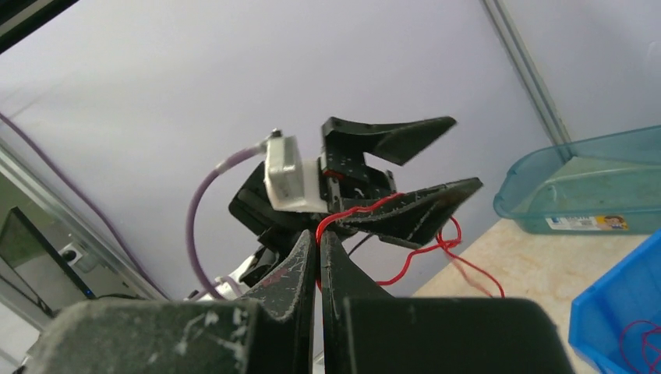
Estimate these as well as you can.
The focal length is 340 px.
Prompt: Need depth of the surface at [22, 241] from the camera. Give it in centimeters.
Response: 55.6 cm

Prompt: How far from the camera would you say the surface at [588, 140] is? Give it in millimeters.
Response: 786 mm

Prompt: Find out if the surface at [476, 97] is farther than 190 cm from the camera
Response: no

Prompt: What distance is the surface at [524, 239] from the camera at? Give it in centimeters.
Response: 75.8 cm

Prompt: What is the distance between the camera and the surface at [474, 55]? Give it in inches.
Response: 32.1 in

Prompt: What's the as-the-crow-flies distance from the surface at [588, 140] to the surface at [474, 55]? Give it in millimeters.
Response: 334 mm

